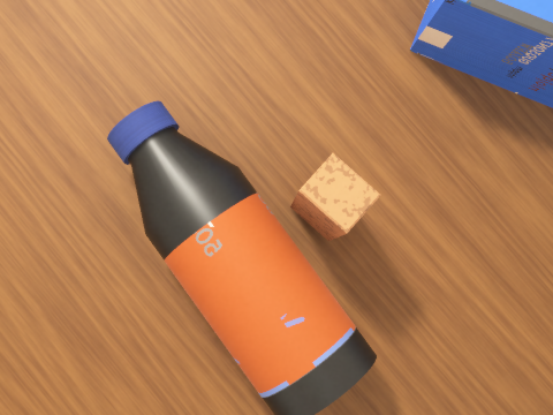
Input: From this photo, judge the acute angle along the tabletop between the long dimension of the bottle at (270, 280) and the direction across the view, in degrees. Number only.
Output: 54
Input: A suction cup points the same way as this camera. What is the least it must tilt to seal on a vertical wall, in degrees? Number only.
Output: 84
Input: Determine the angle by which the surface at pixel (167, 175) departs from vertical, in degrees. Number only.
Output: 66
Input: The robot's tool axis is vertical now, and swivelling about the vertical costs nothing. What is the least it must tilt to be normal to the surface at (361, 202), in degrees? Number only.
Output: 1
